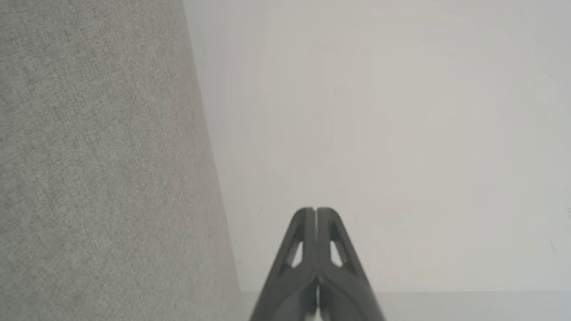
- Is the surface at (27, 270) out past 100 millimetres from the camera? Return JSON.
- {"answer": true}
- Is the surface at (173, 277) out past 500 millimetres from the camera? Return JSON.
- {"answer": false}
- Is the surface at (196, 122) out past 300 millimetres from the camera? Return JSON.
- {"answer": true}
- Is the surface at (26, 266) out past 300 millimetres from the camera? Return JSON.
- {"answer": false}
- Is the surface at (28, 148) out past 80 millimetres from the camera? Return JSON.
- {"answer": true}
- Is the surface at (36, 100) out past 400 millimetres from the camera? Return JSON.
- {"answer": false}
